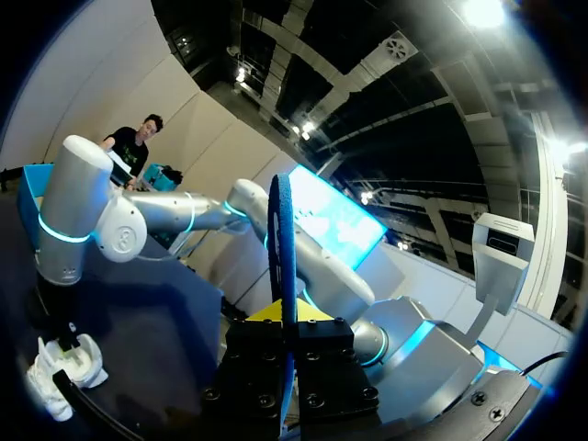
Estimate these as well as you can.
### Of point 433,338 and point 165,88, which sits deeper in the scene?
Point 165,88.

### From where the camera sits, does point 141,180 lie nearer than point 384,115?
Yes.

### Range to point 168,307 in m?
0.58 m.

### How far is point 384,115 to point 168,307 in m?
4.23 m.

